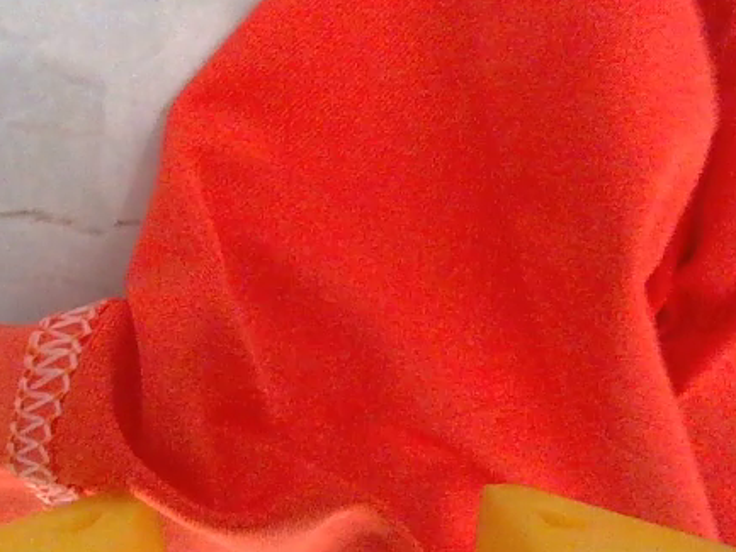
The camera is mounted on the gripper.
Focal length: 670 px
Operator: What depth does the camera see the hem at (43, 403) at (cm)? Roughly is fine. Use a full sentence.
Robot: The range from the camera to the hem at (43, 403) is 8 cm.
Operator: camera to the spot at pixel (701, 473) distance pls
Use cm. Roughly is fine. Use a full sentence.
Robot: Seen from the camera, the spot at pixel (701, 473) lies at a depth of 15 cm.
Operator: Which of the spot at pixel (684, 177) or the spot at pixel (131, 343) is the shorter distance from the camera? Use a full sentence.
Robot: Of the spot at pixel (684, 177) and the spot at pixel (131, 343), nearest the camera position is the spot at pixel (131, 343).
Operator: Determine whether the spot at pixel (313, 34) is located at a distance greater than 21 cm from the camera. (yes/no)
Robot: No.
